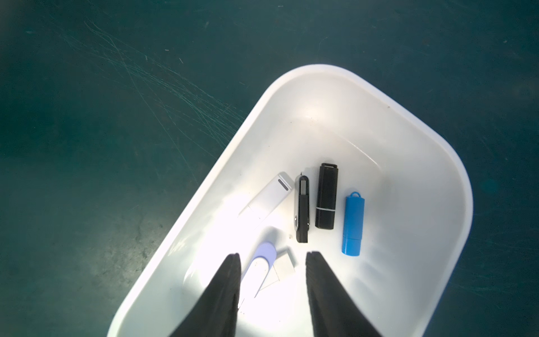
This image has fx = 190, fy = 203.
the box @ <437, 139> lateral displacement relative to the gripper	12.0cm right
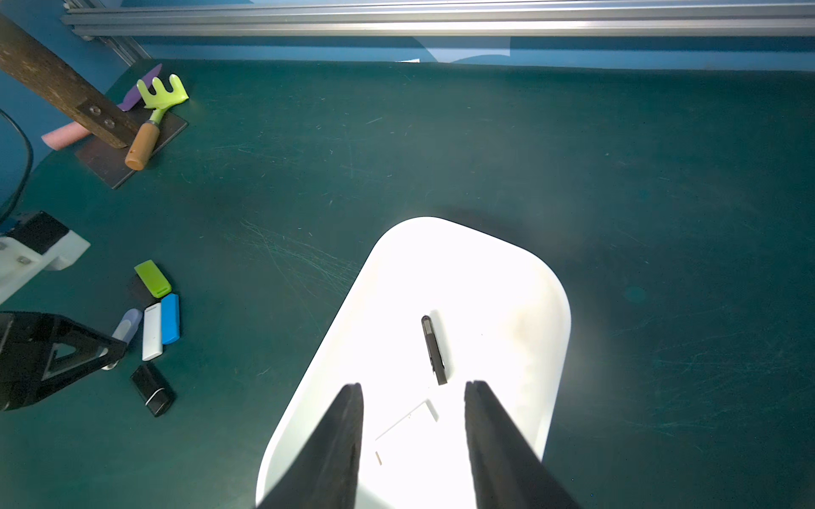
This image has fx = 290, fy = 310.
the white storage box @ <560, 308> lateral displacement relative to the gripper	11.4cm right
